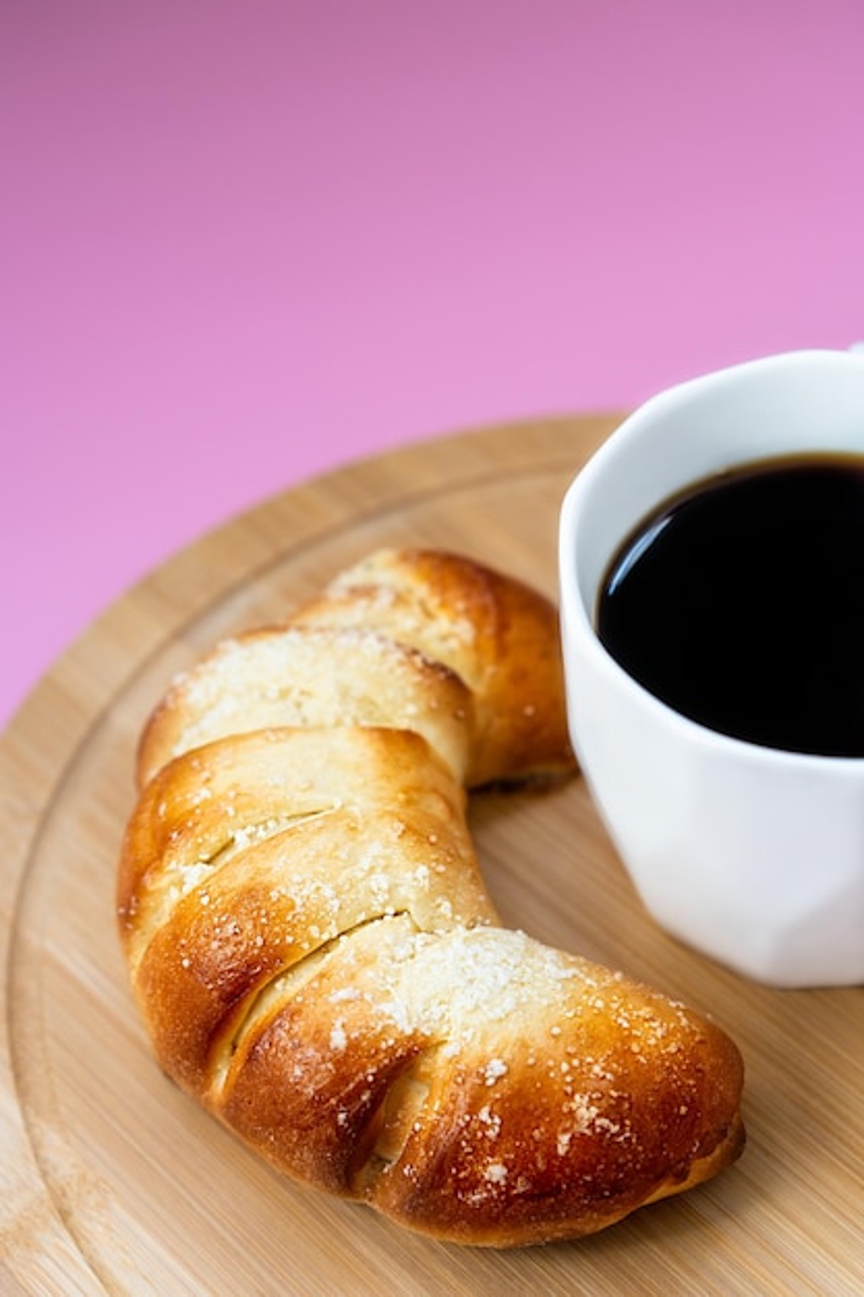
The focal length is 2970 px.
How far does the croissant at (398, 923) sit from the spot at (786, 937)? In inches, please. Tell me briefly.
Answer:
About 2.5 in, straight-line.
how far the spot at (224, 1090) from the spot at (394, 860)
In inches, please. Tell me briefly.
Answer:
I'd say 1.8 in.
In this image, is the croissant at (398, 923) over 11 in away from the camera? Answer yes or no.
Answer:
yes
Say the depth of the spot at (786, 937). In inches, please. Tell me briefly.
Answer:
Estimated at 18.8 in.
